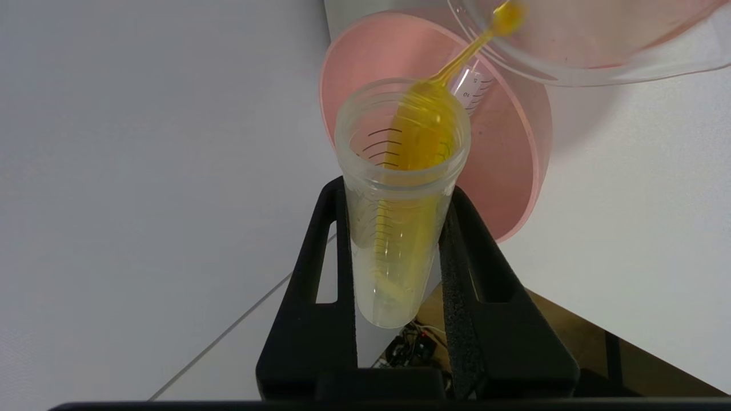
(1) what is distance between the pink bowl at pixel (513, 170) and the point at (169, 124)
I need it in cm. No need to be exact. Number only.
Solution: 23
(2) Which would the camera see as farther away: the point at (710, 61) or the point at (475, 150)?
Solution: point at (475, 150)
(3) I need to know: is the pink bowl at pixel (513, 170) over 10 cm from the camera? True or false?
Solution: true
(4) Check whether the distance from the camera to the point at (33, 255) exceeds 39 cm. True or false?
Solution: false
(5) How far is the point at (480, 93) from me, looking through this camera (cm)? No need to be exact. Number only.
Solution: 24
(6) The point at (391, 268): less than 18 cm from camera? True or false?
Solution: true
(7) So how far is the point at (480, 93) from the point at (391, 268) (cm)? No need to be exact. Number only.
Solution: 16
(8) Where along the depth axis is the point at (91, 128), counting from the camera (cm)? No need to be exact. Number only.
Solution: 21
